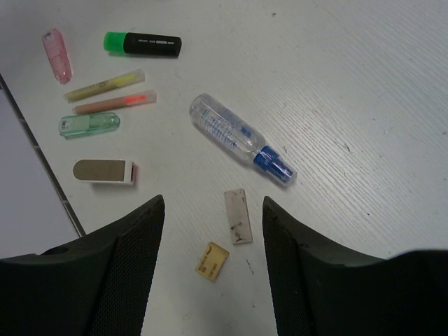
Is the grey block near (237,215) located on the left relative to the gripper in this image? no
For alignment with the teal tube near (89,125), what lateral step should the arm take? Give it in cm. left by 16.5
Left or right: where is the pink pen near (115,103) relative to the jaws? left
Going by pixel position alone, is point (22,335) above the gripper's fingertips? no
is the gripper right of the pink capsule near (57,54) yes
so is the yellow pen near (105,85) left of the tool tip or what yes
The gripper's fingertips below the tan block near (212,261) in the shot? no
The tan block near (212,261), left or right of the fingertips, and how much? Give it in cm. left by 0.6
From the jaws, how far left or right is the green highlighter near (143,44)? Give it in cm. left by 9.6
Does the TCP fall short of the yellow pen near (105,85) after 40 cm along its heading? no
